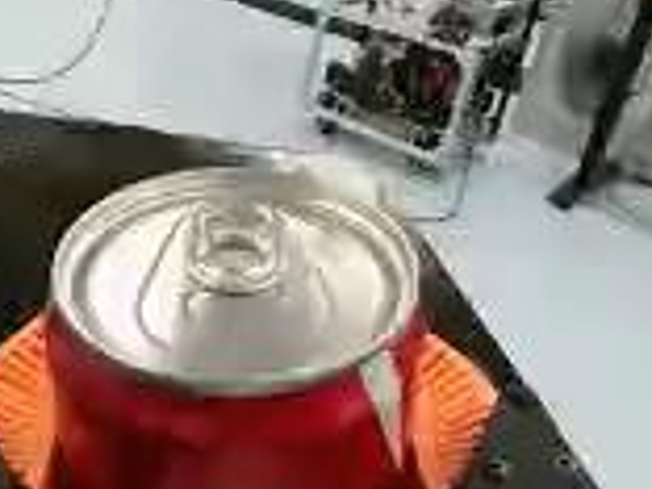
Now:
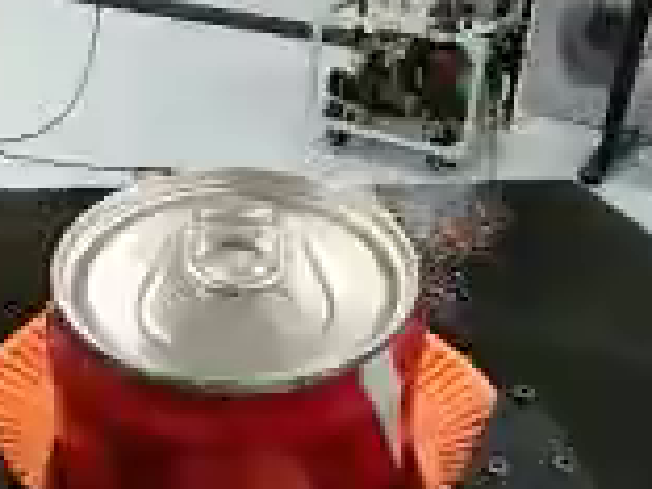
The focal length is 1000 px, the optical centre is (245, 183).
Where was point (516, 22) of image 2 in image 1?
[514, 42]
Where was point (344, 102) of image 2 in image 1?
[338, 93]
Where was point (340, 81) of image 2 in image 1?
[337, 73]
